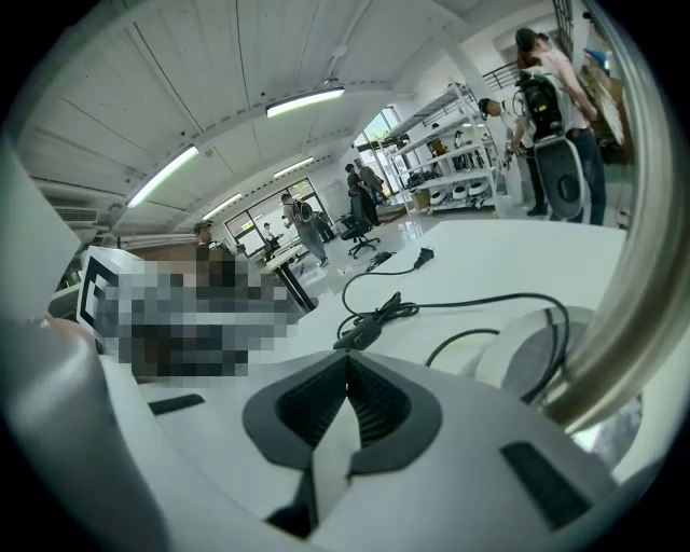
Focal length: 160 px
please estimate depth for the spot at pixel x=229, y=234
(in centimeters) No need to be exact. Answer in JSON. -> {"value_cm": 416}
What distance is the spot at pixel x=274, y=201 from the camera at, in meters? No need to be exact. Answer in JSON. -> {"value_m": 4.13}
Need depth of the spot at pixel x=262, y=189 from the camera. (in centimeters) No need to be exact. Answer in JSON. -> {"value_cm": 401}
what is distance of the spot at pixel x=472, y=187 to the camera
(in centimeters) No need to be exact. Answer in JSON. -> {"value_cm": 187}
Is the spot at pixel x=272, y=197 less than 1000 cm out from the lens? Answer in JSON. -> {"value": true}
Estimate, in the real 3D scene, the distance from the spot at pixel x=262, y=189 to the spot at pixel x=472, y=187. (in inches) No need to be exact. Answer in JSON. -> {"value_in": 191}
